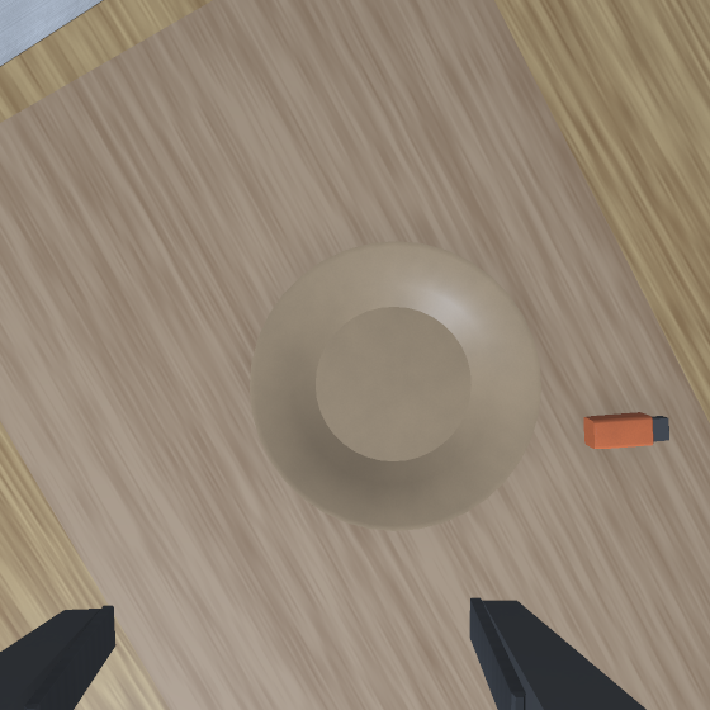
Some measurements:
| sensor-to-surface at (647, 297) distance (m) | 0.341 |
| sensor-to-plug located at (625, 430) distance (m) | 0.330 |
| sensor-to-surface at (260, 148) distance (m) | 0.336 |
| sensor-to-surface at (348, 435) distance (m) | 0.343 |
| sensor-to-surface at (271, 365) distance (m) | 0.327 |
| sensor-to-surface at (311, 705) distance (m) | 0.359 |
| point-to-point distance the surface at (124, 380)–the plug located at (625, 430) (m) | 0.301 |
